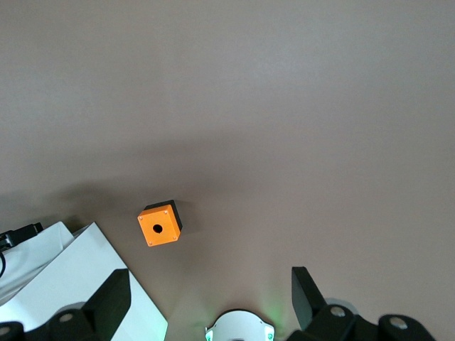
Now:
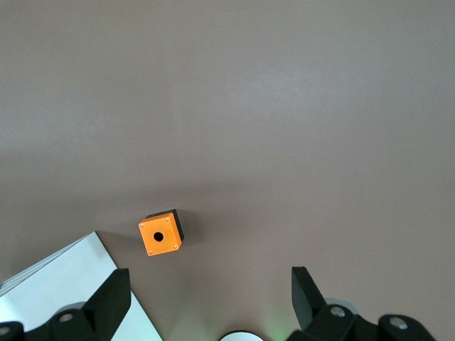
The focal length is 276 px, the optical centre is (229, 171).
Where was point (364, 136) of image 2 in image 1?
[361, 127]
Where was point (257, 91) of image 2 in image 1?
[254, 81]
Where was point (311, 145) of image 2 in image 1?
[308, 136]
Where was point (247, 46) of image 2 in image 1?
[243, 33]
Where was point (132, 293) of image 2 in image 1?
[134, 278]
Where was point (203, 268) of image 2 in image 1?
[202, 254]
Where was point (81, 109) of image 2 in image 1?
[72, 100]
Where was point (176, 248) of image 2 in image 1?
[175, 239]
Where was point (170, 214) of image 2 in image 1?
[169, 207]
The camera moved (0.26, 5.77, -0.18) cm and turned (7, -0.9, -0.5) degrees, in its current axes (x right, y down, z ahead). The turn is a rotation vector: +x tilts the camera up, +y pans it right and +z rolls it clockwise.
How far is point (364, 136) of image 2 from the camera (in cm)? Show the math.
Same point in image 1: (361, 127)
Lens distortion: small
Corrected for the turn = (361, 127) rotated by (-7, 0.9, 0.5) degrees = (365, 162)
Shift in y = 162 - 136 = 26 px
Pixels from centre = 162 - 171 = -9 px
Depth = (focal length * move down - pixels from centre * move ahead) / shift = (276 * 5.77 - (-9) * (-0.18)) / 26 = (1592.52 - 1.62) / 26 = 1590.9 / 26 = 61.2 cm
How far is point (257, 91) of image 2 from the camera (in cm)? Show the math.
Same point in image 1: (254, 81)
Lens distortion: small
Corrected for the turn = (254, 81) rotated by (-7, 0.9, 0.5) degrees = (258, 117)
Shift in y = 117 - 91 = 26 px
Pixels from centre = 117 - 171 = -54 px
Depth = (focal length * move down - pixels from centre * move ahead) / shift = (276 * 5.77 - (-54) * (-0.18)) / 26 = (1592.52 - 9.72) / 26 = 1582.8 / 26 = 60.9 cm
